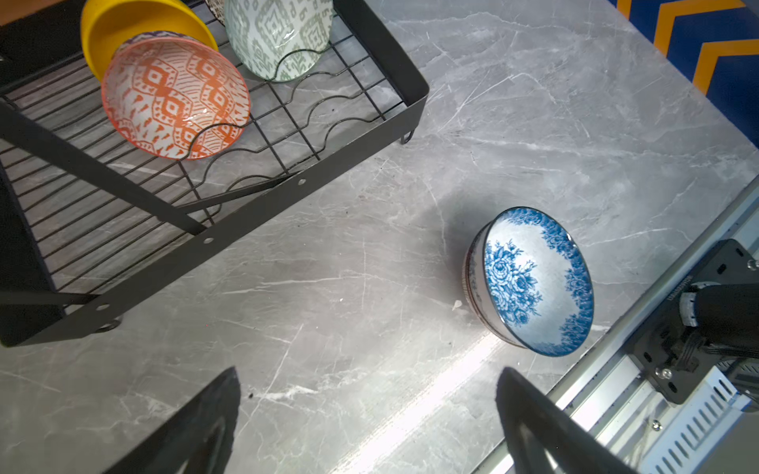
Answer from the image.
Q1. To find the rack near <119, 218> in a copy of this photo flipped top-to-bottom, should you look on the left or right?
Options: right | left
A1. left

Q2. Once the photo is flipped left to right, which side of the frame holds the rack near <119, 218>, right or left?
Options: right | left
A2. right

